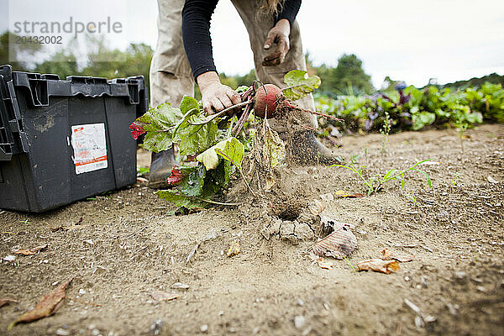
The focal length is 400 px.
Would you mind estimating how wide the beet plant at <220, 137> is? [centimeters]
24.2 centimeters, roughly.
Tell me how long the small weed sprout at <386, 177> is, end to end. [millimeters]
It comes to about 238 millimeters.
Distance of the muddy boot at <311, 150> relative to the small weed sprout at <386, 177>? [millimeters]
roughly 191 millimeters
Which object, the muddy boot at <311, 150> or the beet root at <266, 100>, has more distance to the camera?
the muddy boot
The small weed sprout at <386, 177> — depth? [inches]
Around 37.0 inches.
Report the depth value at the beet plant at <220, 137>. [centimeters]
Approximately 89.8 centimeters.
